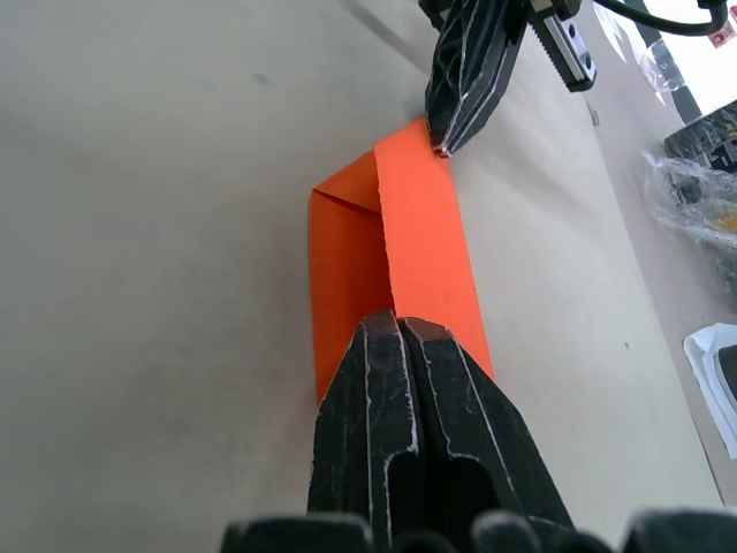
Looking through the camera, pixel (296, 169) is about 12 cm away.
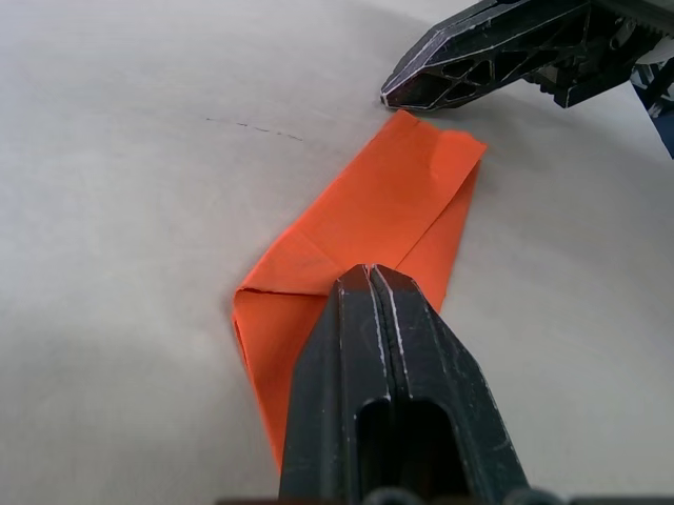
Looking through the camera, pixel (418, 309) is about 7 cm away.
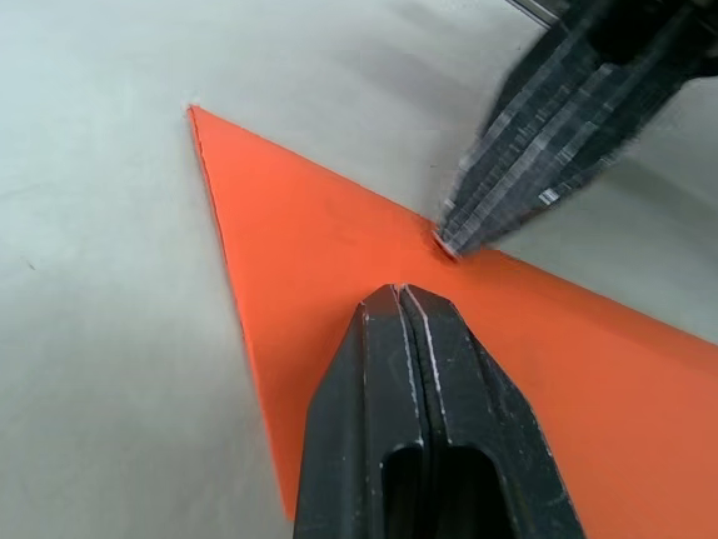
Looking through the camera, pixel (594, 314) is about 12 cm away.
